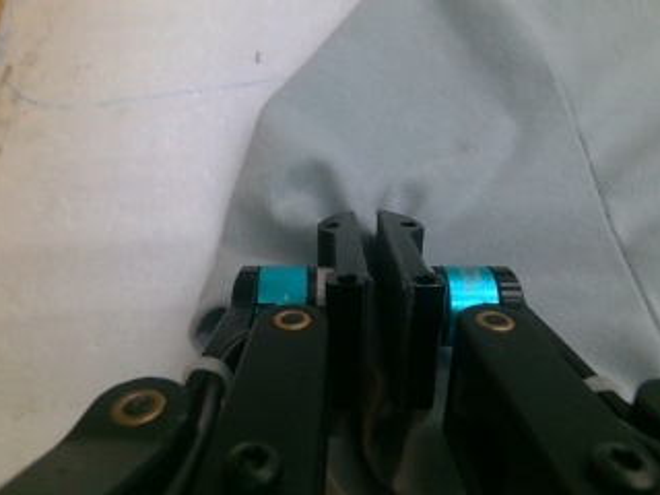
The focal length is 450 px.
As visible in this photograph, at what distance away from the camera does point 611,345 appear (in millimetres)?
95

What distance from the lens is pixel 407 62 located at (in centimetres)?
14.7

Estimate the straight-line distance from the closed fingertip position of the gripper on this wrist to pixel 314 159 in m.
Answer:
0.029

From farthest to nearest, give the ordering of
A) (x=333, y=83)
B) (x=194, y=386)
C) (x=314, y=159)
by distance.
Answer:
(x=333, y=83), (x=314, y=159), (x=194, y=386)

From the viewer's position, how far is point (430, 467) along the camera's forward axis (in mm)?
81

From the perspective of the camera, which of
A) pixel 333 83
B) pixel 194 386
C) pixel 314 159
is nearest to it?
pixel 194 386

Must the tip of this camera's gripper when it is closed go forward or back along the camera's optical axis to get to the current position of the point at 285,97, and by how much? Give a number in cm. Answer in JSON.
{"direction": "forward", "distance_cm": 2.8}

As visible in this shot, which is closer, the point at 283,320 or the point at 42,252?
the point at 283,320

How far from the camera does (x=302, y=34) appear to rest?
161 millimetres

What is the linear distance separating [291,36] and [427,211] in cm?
9.1

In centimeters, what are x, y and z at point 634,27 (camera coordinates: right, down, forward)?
(10.7, -7.7, 15.7)

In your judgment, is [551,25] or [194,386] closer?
[194,386]

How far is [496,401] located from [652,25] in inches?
6.57

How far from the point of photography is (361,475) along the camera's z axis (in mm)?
82

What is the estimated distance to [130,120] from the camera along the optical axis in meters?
0.144

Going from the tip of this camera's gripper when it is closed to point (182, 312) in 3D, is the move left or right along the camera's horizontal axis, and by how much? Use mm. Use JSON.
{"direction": "left", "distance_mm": 47}

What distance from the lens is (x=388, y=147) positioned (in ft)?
0.420

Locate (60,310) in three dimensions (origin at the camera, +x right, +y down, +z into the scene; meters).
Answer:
(-0.070, 0.016, 0.116)

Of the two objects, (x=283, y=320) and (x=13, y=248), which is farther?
(x=13, y=248)

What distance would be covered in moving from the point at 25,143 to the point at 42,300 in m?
0.057

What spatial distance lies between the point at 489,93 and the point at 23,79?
15.8cm

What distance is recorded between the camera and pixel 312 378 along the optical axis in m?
0.061

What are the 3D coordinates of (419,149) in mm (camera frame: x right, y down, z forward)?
(25, -28, 127)

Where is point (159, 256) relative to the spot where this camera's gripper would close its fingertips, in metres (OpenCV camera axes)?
(-0.056, 0.001, 0.011)

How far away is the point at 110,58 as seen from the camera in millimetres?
158

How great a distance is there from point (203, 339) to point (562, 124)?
0.116 metres

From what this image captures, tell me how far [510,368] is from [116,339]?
0.093m
